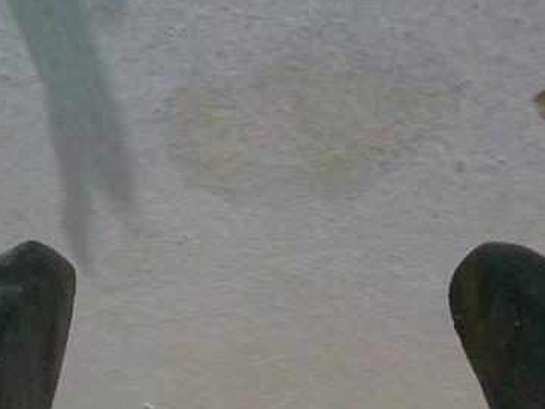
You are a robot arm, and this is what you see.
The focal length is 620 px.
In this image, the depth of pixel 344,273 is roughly 195 mm.
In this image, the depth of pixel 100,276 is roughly 219 mm.
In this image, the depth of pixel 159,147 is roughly 189 mm.
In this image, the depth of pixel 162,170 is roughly 193 mm.
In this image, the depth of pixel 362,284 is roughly 195 mm.
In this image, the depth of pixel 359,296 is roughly 197 mm.
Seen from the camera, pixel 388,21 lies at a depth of 159 mm.
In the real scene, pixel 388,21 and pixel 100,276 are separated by 130 mm, point to point.
